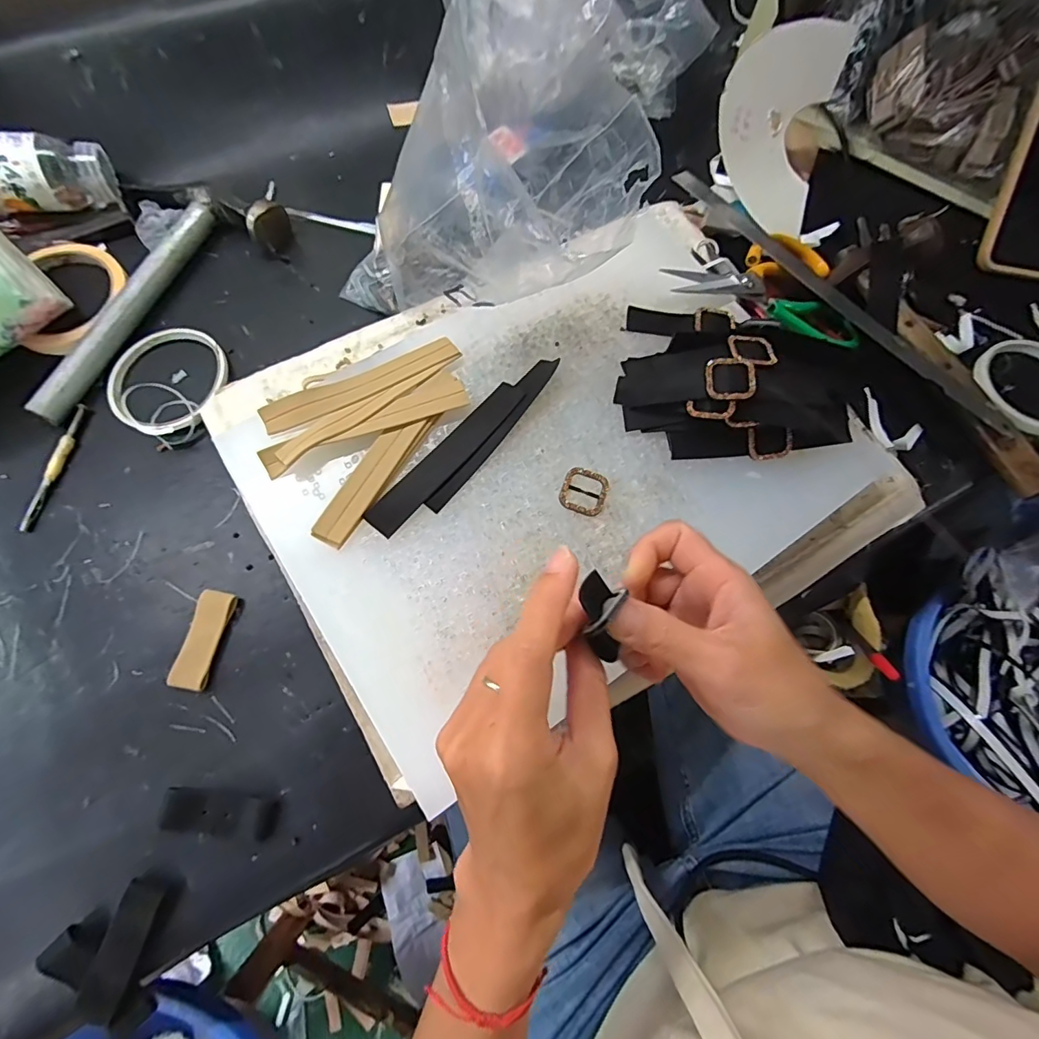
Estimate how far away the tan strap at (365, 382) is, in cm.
32.3
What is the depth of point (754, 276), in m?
0.382
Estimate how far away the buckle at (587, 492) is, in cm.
31.0
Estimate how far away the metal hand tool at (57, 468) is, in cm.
34.4
